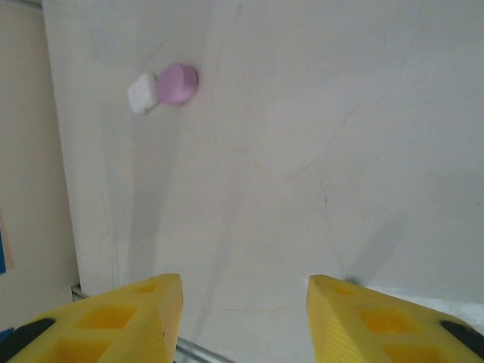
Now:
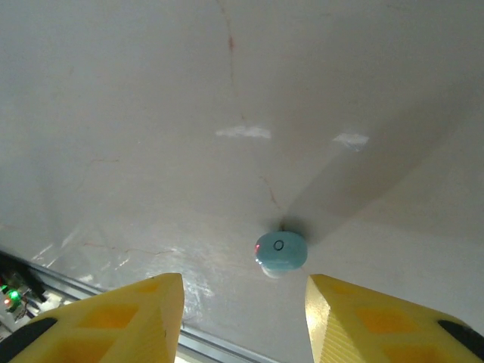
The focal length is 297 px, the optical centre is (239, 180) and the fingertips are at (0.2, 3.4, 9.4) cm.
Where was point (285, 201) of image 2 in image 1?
[347, 261]
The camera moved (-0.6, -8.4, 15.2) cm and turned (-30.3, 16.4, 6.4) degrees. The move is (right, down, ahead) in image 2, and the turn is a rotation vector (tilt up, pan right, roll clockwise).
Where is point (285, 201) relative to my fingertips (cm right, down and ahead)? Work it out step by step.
Match in image 1: (347, 261)
Lens distortion: small
Without the rotation = (347, 261) rotated by (30.3, -16.4, -6.4) degrees = (255, 92)
Shift in y = 92 − 201 = -109 px
Pixels from centre = 92 − 180 = -88 px
Depth = (focal length × move down − pixels from centre × move ahead) / shift = (297 × (-8.4) − (-88) × 15.2) / (-109) = (-2494.8 − (-1337.6)) / (-109) = -1157.2 / (-109) = 10.6 cm
Right of the camera = (x − centre x) × depth / focal length = (285 − 239) × 10.6 / 297 = 1.6 cm
Down from the camera = (y − centre y) × depth / focal length = (201 − 180) × 10.6 / 297 = 0.7 cm
Offset = (right, down, depth) − fingertips = (1.6, 0.7, 10.6) − (0.2, 3.4, 9.4) = (1.4, -2.7, 1.2) cm
If I closed now, would that point be between the fingertips? no
